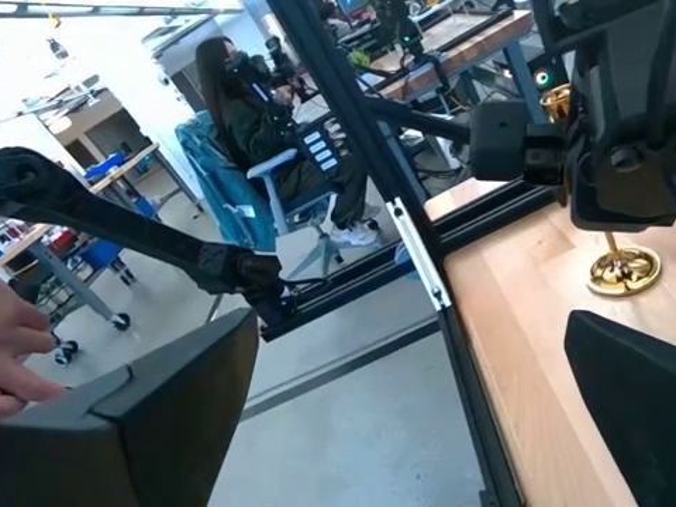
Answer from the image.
The person at [242, 97] and the point at [309, 120] are 0.31 metres apart.
The point at [451, 45] and the point at [102, 109] are 4.70 metres apart.
The point at [126, 352] and the point at [538, 302] are 3.41 metres apart.
The point at [40, 34] and the point at [296, 41] are 5.56 metres apart.
